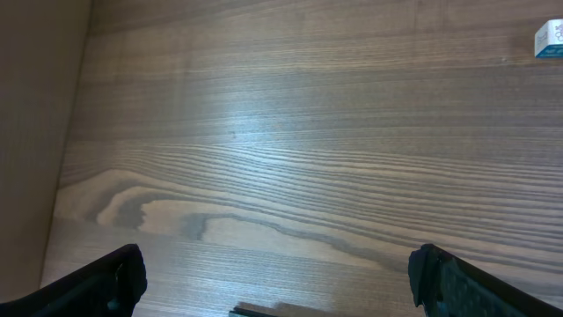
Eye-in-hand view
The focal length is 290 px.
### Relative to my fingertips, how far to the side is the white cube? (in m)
Should be 0.303 metres right.

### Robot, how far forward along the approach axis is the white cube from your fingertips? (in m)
Looks like 0.280 metres.

